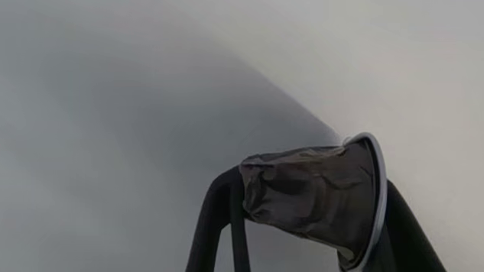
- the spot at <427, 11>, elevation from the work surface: 0 mm.
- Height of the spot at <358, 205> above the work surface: 42 mm.
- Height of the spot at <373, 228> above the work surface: 46 mm.
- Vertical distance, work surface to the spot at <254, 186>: 35 mm.
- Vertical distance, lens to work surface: 138 mm.
